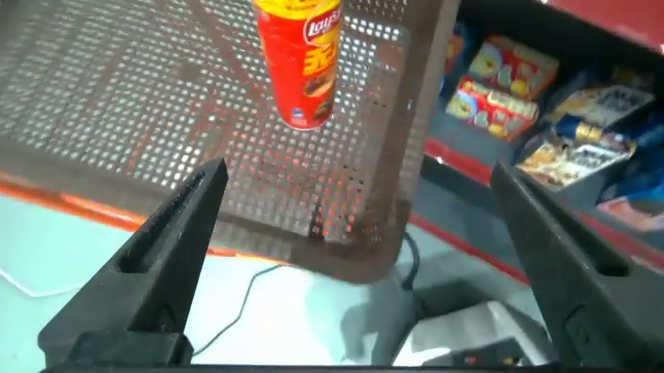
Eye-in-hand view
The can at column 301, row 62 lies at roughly 9.7 in from the camera.
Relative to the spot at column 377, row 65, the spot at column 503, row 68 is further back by 8.9 in.
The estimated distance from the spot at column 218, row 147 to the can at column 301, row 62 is 6.3 in.
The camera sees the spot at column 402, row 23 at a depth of 15.2 in.
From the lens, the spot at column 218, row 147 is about 14.3 in away.
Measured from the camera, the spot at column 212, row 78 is 14.9 in away.
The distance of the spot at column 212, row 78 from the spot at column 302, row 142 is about 5.0 in.
